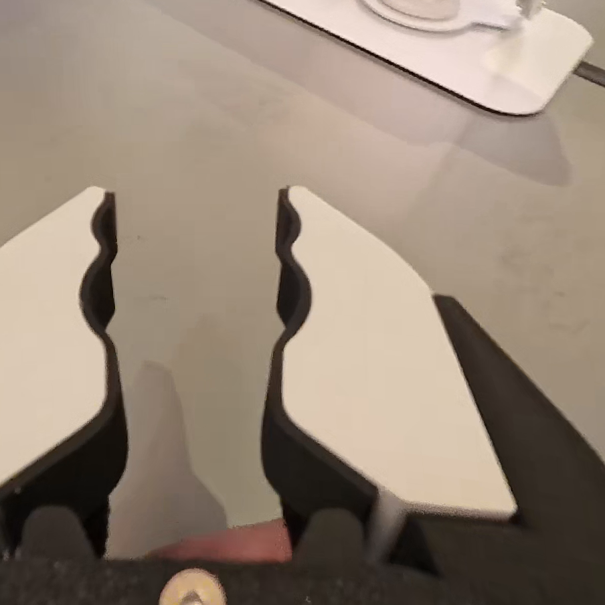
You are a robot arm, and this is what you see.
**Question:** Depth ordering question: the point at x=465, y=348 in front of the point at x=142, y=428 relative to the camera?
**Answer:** Yes

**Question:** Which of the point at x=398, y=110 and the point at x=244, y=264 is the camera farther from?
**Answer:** The point at x=398, y=110

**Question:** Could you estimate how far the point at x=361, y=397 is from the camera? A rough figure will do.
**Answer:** 8cm

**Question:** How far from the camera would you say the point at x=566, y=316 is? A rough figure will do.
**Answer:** 26cm

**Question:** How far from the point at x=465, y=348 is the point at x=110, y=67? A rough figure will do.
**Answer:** 28cm

